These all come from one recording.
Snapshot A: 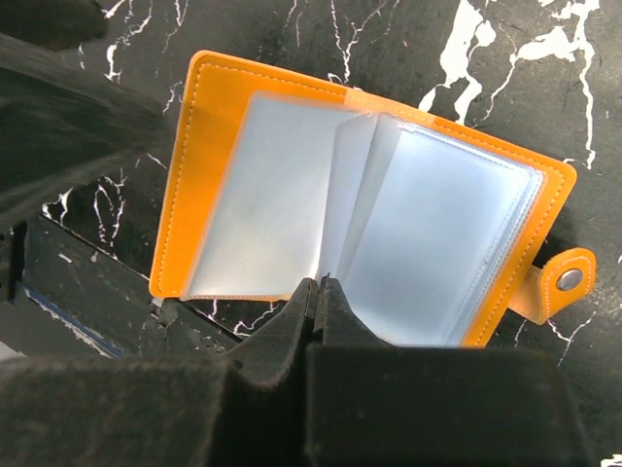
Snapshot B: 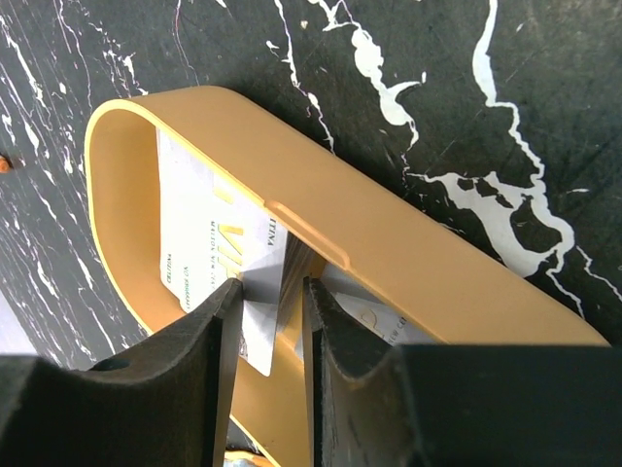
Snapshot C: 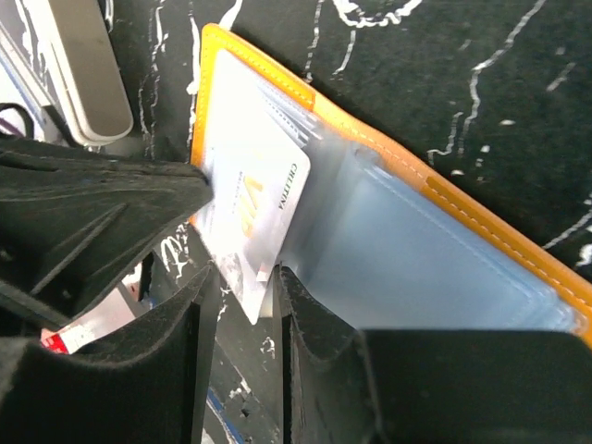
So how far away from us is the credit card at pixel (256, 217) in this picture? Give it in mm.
146
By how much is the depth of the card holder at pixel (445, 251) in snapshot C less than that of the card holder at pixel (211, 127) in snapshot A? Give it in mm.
46
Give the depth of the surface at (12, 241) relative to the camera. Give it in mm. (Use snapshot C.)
139
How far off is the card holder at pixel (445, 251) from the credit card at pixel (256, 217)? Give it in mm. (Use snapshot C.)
68
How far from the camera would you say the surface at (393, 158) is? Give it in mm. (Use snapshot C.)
114
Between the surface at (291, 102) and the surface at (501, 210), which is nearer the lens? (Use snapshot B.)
surface at (501, 210)
